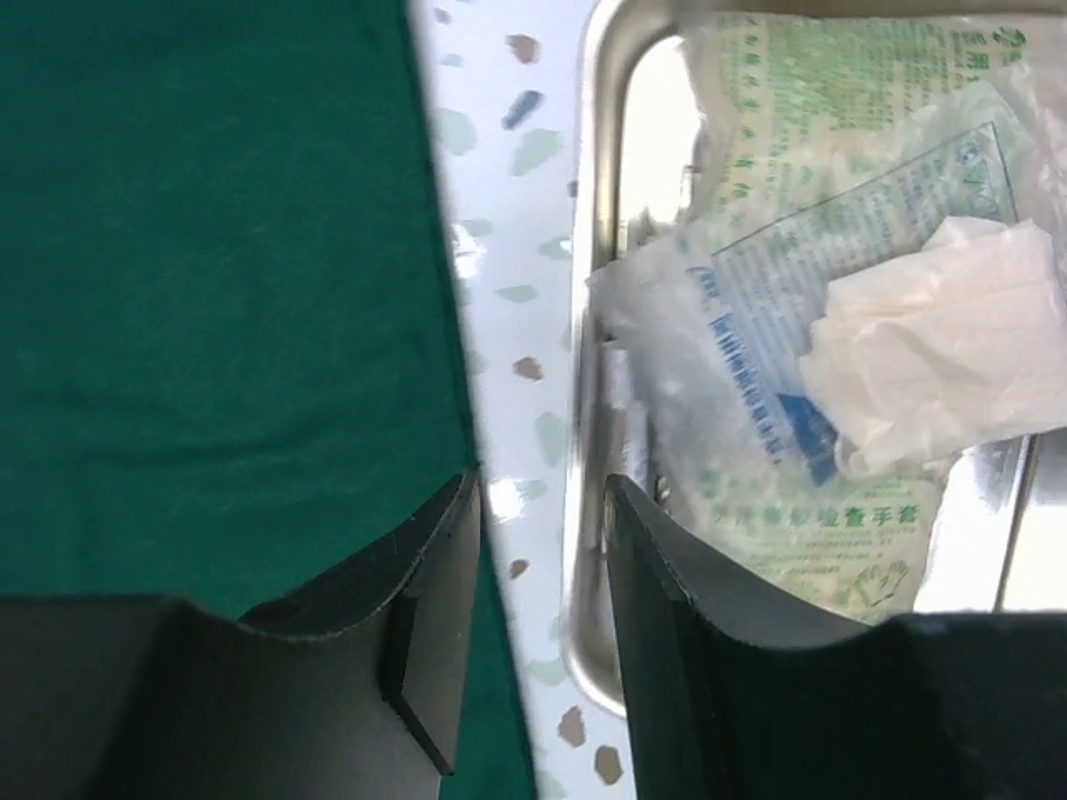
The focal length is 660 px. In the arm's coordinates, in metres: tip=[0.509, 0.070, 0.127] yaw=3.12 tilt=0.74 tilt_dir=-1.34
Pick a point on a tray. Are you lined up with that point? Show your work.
Tray: at (997, 545)
Where the gripper would land if it went straight down: (585, 435)
Error right in the picture: about 0.141 m
Error up in the picture: about -0.042 m
Picture right, in the arm's axes = (cos(yaw), sin(yaw)) = (cos(3.12), sin(3.12)) = (-1.000, 0.022)
Picture up, in the arm's axes = (-sin(yaw), cos(yaw)) = (-0.022, -1.000)
Move = error right * picture right + error up * picture up = 0.141 * (-1.000, 0.022) + (-0.042) * (-0.022, -1.000) = (-0.140, 0.045) m
Goal = tip + move = (0.509, 0.070) + (-0.140, 0.045) = (0.369, 0.115) m
Distance to move = sqrt((-0.140)^2 + 0.045^2) = 0.147 m
Lined up (within 0.02 m)? 0.147 >= 0.02, so no
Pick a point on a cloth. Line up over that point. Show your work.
Cloth: at (230, 365)
Where the gripper would land if it went straight down: (585, 435)
Error right in the picture: about -0.157 m
Error up in the picture: about 0.016 m
Picture right, in the arm's axes = (cos(yaw), sin(yaw)) = (cos(3.12), sin(3.12)) = (-1.000, 0.022)
Picture up, in the arm's axes = (-sin(yaw), cos(yaw)) = (-0.022, -1.000)
Move = error right * picture right + error up * picture up = -0.157 * (-1.000, 0.022) + 0.016 * (-0.022, -1.000) = (0.157, -0.019) m
Goal = tip + move = (0.509, 0.070) + (0.157, -0.019) = (0.666, 0.051) m
Distance to move = sqrt(0.157^2 + (-0.019)^2) = 0.158 m
Already lined up (within 0.02 m)? 0.158 >= 0.02, so no
